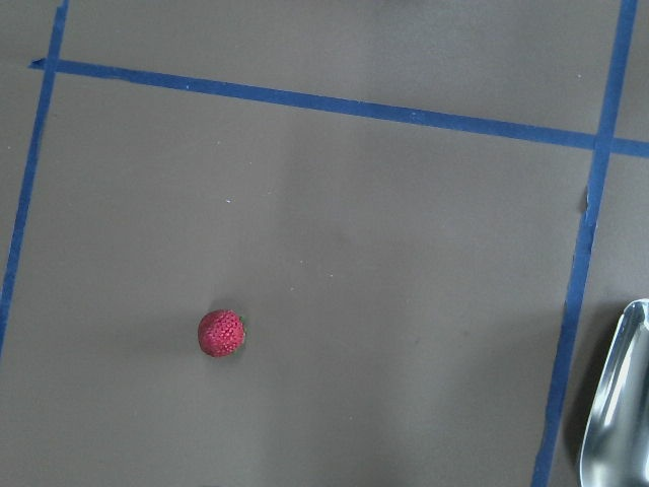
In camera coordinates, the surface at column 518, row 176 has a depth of 12.1 inches.
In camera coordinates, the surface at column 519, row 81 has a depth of 12.2 inches.
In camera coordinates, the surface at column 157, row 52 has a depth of 13.6 inches.
